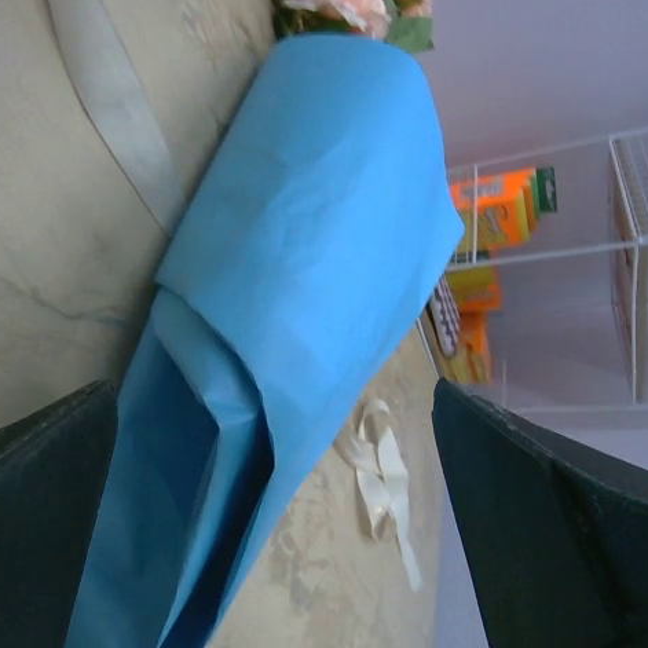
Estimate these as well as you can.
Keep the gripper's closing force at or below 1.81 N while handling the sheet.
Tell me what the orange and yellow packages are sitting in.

A white wire rack

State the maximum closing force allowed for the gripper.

1.81 N

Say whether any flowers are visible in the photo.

Yes, some pink flowers are partly visible at the top edge.

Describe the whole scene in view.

A large blue sheet, folded or rolled over on itself, lies on a beige surface between two dark gripper fingers. Pale ribbon-like strips lie on the surface, and pink flowers with green leaves show at the top edge. To the right, a white wire rack against a pale wall holds orange and yellow packages.

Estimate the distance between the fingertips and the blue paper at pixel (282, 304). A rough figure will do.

0.05 metres

